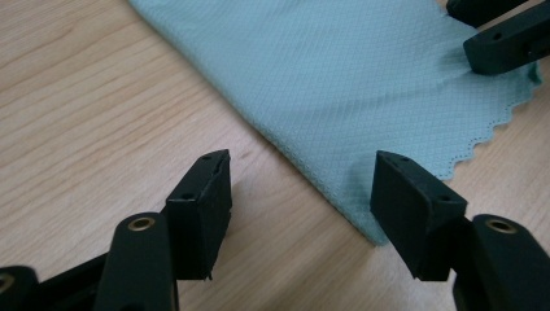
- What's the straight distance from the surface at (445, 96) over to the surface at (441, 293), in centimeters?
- about 8.0cm
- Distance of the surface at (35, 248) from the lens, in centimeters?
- about 9.9cm
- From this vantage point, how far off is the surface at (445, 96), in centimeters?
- about 12.3cm
